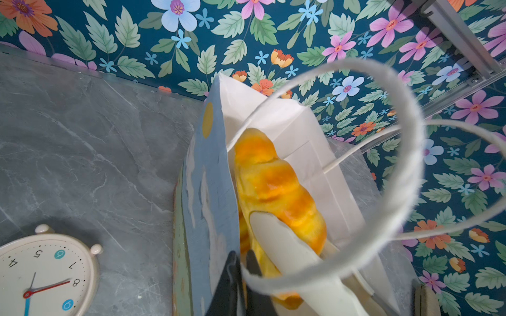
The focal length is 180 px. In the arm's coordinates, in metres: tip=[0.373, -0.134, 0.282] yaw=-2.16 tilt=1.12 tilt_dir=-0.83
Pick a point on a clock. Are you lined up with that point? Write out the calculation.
Clock: at (50, 273)
Going straight down, the gripper lands at: (207, 271)
Error right in the image ≈ -0.148 m
Error up in the image ≈ 0.006 m
Image right, in the arm's axes = (cos(yaw), sin(yaw)) = (cos(-2.16), sin(-2.16)) = (-0.556, -0.831)
Image up, in the arm's axes = (-sin(yaw), cos(yaw)) = (0.831, -0.556)
Move = error right × image right + error up × image up = -0.148 × (-0.556, -0.831) + 0.006 × (0.831, -0.556) = (0.087, 0.120) m
Target = tip + move = (0.373, -0.134) + (0.087, 0.120) = (0.460, -0.014) m
Length of the move = √(0.087² + 0.120²) = 0.148 m
Lined up (within 0.02 m)? 0.148 ≥ 0.02, so no
